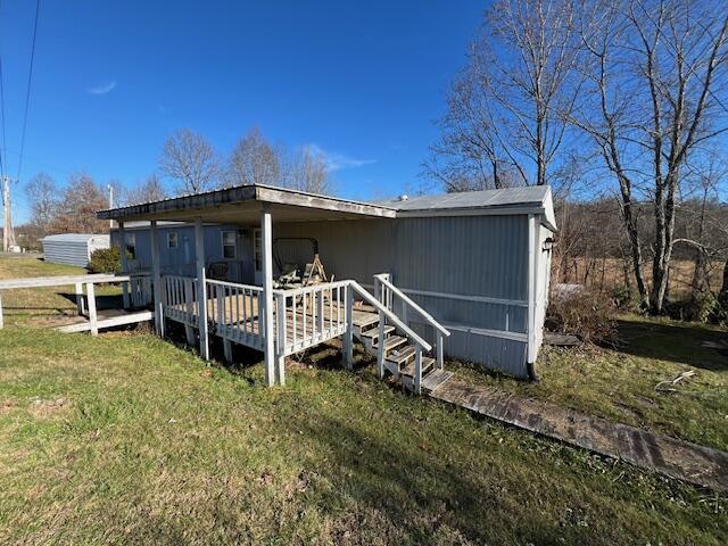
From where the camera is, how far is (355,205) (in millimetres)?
5266

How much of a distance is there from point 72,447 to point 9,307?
25.5ft

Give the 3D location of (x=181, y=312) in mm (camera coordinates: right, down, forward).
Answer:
(-3549, 763, 6422)

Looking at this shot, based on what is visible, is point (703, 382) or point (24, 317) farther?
point (24, 317)

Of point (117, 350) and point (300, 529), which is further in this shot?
point (117, 350)

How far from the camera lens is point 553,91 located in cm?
1278

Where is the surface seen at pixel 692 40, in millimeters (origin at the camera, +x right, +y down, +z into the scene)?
(9360, -6635, 9422)

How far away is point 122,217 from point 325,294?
440 cm

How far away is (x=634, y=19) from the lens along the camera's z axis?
10.1 m

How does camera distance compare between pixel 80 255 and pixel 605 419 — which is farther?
pixel 80 255

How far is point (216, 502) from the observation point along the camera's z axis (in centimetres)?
247

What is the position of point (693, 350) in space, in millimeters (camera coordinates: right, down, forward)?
(6830, 1616, 6852)

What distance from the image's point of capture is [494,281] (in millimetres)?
5406

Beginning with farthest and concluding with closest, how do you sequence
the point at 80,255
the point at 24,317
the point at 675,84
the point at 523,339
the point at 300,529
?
the point at 80,255 → the point at 675,84 → the point at 24,317 → the point at 523,339 → the point at 300,529

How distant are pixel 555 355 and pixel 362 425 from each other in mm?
4467

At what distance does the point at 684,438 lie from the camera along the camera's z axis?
364 centimetres

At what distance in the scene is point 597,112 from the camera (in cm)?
1138

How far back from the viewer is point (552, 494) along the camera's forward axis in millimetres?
2801

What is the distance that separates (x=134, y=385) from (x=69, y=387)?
2.06 ft

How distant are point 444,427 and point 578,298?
5.74 metres

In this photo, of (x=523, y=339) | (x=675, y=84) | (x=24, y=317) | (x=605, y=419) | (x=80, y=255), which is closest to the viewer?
(x=605, y=419)

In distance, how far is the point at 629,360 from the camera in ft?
20.3

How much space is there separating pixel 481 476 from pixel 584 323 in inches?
232
